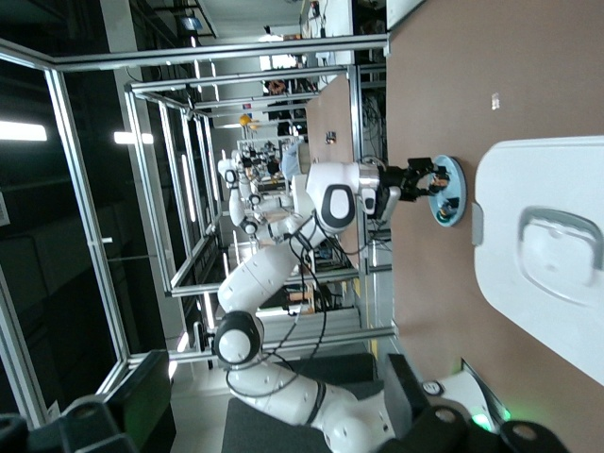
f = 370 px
Left or right of the claw is the box near (542, 274)?
Answer:
The answer is right.
What's the approach distance from the fingertips to the box near (542, 274)? A rough figure will do.
Answer:
Still 260mm.
